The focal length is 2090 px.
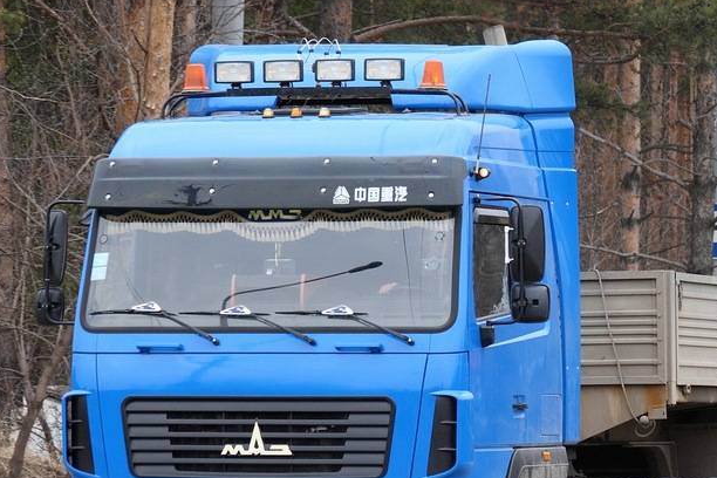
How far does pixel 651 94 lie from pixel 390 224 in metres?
31.1

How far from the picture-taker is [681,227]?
43304 millimetres

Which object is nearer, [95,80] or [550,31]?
[95,80]

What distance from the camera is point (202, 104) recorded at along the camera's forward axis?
12165 millimetres

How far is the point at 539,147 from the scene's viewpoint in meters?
12.0

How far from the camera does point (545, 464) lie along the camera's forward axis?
11.5 meters

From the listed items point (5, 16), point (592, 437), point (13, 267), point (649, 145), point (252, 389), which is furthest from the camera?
point (649, 145)

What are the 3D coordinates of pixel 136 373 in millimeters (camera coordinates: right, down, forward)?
(-1122, 680, 10657)

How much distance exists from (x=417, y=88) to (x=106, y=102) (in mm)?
8525

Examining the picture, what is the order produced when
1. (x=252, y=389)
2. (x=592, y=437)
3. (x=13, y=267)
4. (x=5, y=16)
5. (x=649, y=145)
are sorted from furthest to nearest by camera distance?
(x=649, y=145)
(x=5, y=16)
(x=13, y=267)
(x=592, y=437)
(x=252, y=389)

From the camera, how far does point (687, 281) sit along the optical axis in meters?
13.3

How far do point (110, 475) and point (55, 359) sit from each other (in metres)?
7.79

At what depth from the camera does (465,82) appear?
462 inches

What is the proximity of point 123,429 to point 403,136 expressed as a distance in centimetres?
210

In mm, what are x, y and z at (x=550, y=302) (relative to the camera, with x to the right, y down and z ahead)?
(1036, 345, 11272)

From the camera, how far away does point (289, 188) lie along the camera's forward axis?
1083 cm

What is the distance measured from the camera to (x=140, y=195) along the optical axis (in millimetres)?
11009

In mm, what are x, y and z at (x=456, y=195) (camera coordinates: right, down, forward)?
(500, -225, 10678)

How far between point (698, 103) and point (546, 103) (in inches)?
711

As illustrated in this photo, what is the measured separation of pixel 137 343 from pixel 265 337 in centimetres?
67

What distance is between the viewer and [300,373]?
10.5 meters

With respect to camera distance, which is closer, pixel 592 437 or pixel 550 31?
pixel 592 437

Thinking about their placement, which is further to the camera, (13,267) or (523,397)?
(13,267)
